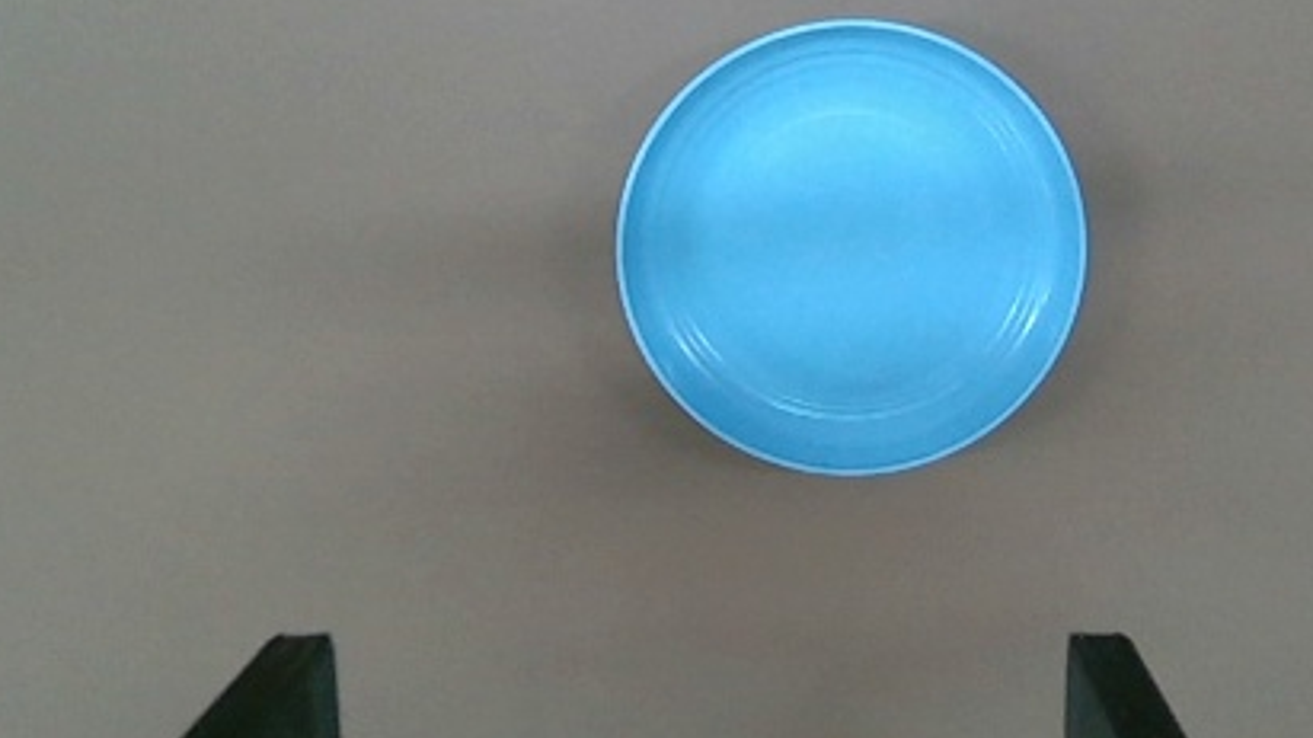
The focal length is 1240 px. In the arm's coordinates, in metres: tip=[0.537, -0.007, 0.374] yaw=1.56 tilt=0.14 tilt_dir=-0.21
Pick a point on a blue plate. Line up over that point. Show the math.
Blue plate: at (854, 247)
Spot straight below the gripper: (782, 141)
Gap right in the image ≈ 0.031 m
Gap up in the image ≈ -0.047 m
Image right, in the arm's axes = (cos(yaw), sin(yaw)) = (cos(1.56), sin(1.56)) = (0.011, 1.000)
Image up, in the arm's axes = (-sin(yaw), cos(yaw)) = (-1.000, 0.011)
Move = gap right × image right + gap up × image up = 0.031 × (0.011, 1.000) + (-0.047) × (-1.000, 0.011) = (0.047, 0.030) m
Goal = tip + move = (0.537, -0.007) + (0.047, 0.030) = (0.584, 0.023) m
Length of the move = √(0.047² + 0.030²) = 0.056 m
Lined up before the move (within 0.02 m)? 0.056 ≥ 0.02, so no
